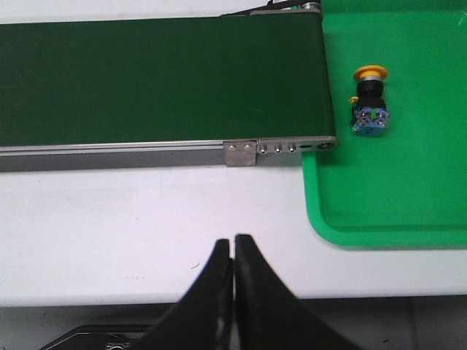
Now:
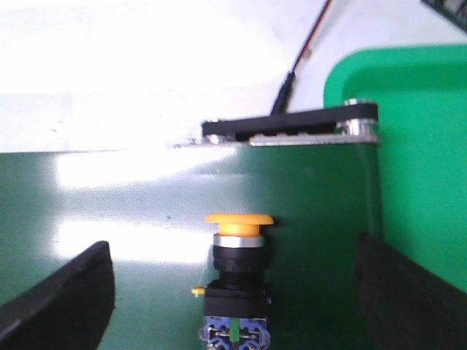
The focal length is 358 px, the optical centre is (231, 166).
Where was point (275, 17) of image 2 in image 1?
out of view
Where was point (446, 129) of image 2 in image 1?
[361, 29]
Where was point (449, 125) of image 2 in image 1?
[363, 27]
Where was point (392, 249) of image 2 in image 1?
on the gripper
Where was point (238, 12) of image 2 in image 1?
out of view
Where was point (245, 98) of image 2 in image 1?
hidden
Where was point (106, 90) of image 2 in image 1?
[149, 11]
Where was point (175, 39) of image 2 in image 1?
out of view
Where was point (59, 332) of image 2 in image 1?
on the gripper
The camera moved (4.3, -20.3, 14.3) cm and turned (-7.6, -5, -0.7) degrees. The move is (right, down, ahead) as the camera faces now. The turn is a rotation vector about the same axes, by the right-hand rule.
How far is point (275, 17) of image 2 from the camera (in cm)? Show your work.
Match in image 1: out of view, so can't triangulate
Depth ~ 31.5 cm
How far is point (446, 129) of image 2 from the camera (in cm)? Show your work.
Match in image 1: (361, 29)
Lens distortion: small
Without the rotation = (361, 29) rotated by (7.6, 5, 0.7) degrees = (410, -33)
Parallax in y = -33 - 129 = -162 px
Pixels from centre = -33 - 166 = -199 px
Depth = (focal length * move down - pixels from centre * move ahead) / parallax = (358 * (-20.3) - (-199) * 14.3) / (-162) = (-7267.4 - (-2845.7)) / (-162) = -4421.7 / (-162) = 27.3 cm
